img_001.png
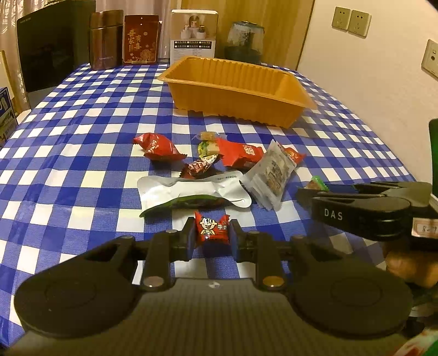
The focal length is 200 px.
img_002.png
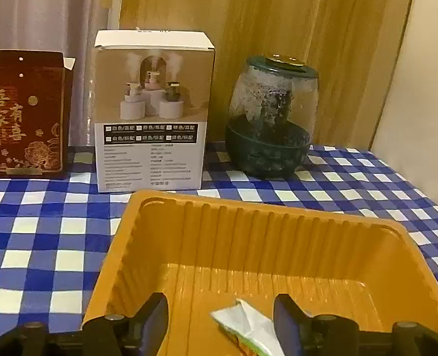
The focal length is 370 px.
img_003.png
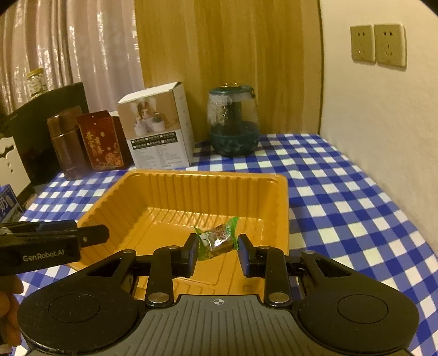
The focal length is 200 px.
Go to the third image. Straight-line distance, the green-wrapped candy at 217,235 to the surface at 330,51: 57.7 cm.
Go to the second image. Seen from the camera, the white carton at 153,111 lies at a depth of 41.5 cm.
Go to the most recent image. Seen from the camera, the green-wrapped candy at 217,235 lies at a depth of 14.0 cm.
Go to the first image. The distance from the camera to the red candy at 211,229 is 14.4 cm.
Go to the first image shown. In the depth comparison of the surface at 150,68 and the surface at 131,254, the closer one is the surface at 131,254.
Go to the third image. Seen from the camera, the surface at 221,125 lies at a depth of 44.1 cm.
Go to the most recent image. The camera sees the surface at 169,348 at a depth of 3.7 cm.
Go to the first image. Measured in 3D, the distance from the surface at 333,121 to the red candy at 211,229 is 44.9 cm.
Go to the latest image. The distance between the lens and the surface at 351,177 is 37.3 cm.
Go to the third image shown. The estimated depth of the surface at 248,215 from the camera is 31.3 cm.
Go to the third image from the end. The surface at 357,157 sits 32.9 cm from the camera.
